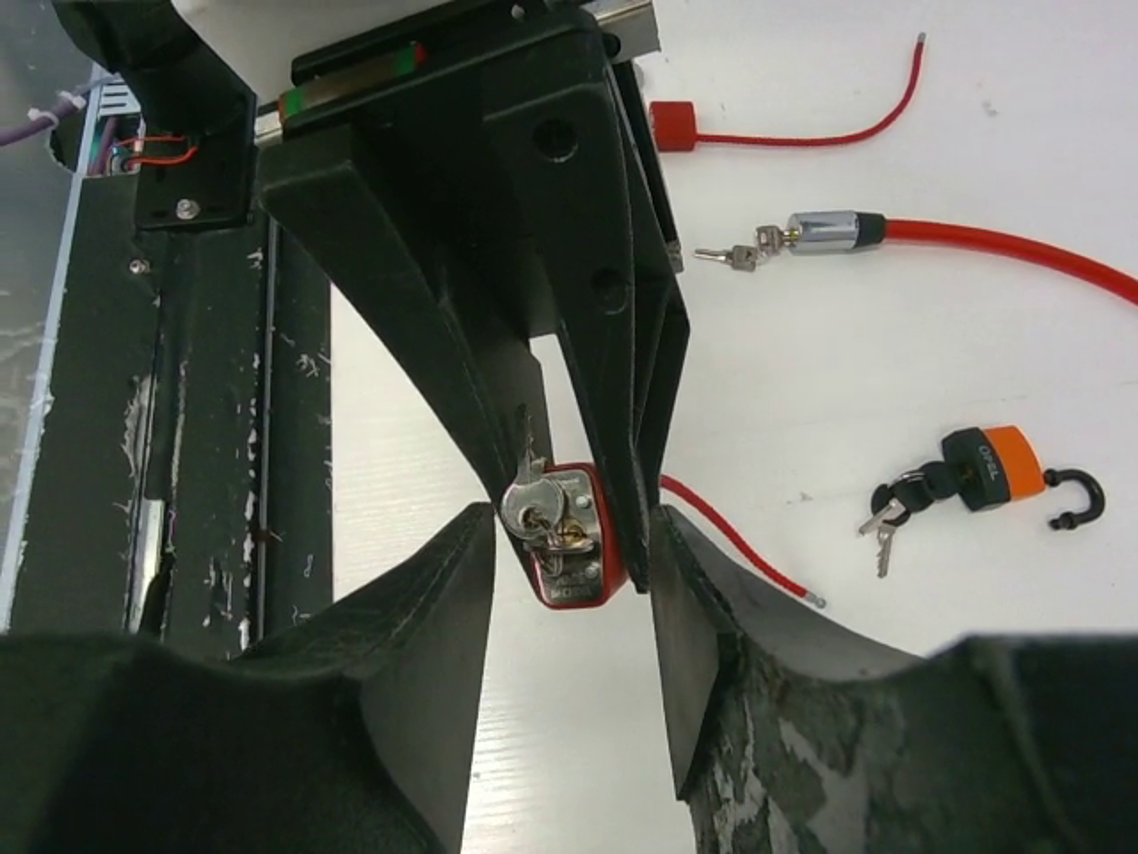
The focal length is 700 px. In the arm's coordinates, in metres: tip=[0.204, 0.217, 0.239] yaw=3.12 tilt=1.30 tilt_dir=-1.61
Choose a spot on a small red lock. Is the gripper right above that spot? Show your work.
Small red lock: pixel (578, 573)
Spot straight below the gripper: (571, 535)
Gap right in the image ~ 0.001 m
Gap up in the image ~ -0.008 m
Image right, in the arm's axes = (cos(yaw), sin(yaw)) = (cos(3.12), sin(3.12)) = (-1.000, 0.022)
Image up, in the arm's axes = (-sin(yaw), cos(yaw)) = (-0.022, -1.000)
Move = gap right * image right + gap up * image up = 0.001 * (-1.000, 0.022) + (-0.008) * (-0.022, -1.000) = (-0.001, 0.008) m
Goal = tip + move = (0.204, 0.217) + (-0.001, 0.008) = (0.203, 0.225) m
Length of the move = sqrt((-0.001)**2 + 0.008**2) = 0.008 m
Lined up (within 0.02 m)? 0.008 < 0.02, so yes
